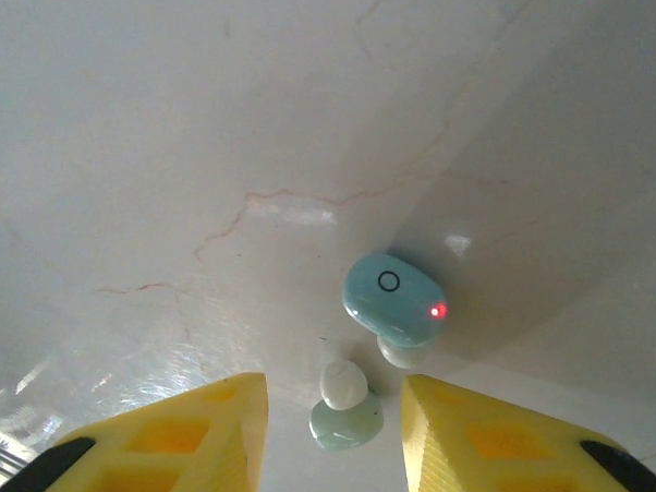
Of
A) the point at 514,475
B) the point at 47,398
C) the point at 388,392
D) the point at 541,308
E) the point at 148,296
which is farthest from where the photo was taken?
the point at 47,398

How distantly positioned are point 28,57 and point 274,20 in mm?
68

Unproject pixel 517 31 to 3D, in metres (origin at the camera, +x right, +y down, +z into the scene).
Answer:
(0.027, -0.031, 0.060)

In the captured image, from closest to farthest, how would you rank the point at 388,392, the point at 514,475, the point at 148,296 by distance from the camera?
1. the point at 514,475
2. the point at 388,392
3. the point at 148,296

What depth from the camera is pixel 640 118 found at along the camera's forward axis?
0.060 metres

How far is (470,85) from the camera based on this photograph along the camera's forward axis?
66mm

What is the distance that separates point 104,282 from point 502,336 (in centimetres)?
12.3

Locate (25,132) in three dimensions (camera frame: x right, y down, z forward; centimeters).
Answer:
(-8.3, -3.1, 11.6)

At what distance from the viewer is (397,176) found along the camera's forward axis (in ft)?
0.261

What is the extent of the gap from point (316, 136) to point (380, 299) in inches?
1.34

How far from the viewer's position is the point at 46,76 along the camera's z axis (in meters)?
0.102

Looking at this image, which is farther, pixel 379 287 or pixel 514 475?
pixel 379 287

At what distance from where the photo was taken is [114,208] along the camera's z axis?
11.8 cm

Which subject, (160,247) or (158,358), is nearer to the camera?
(160,247)

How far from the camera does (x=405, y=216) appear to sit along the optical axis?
0.274 feet

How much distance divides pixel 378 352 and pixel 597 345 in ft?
0.155

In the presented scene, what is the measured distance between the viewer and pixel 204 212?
105mm

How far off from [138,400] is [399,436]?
4.63 inches

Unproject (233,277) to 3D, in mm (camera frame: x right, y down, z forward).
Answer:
(-25, 8, 114)

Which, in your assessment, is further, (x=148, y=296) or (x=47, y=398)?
(x=47, y=398)

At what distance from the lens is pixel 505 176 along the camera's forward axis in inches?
2.83

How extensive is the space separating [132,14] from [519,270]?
9.0 centimetres

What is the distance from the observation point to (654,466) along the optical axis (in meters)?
0.092
